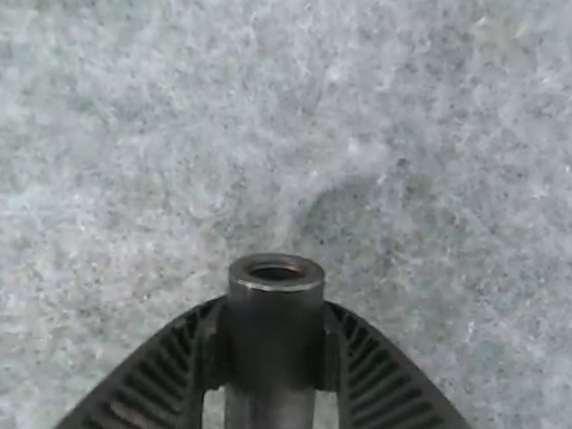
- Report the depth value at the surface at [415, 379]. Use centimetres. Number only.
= 9.8
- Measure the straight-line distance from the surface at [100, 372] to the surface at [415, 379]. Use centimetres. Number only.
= 7.1
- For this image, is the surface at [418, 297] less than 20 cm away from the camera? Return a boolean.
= True
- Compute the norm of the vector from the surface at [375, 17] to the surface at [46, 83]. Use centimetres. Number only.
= 7.5
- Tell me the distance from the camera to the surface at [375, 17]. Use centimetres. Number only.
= 13.5
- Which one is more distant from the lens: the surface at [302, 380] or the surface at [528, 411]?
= surface at [528, 411]
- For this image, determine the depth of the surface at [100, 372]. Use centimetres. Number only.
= 13.1
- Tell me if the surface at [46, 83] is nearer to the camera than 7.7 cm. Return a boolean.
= False
